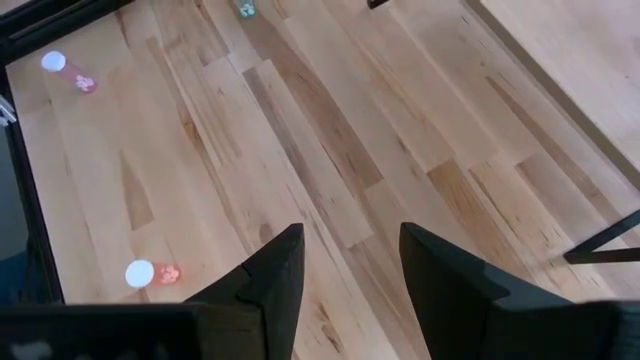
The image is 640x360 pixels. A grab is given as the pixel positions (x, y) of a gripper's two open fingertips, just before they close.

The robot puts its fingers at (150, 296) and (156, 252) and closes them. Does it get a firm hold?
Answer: Yes

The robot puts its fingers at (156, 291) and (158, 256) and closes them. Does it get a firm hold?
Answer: Yes

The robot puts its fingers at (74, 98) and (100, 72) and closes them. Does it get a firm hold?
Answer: No

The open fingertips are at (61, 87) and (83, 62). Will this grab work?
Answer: Yes

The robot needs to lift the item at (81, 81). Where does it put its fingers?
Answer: [[59, 88], [84, 61]]

